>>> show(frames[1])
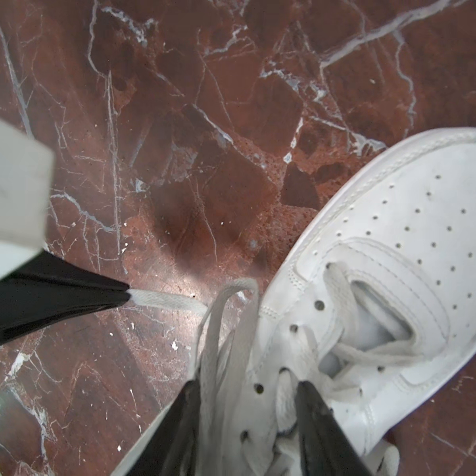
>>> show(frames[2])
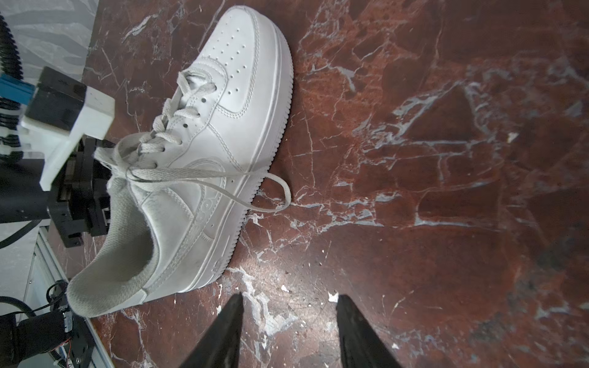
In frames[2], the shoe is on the left.
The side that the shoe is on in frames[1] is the right.
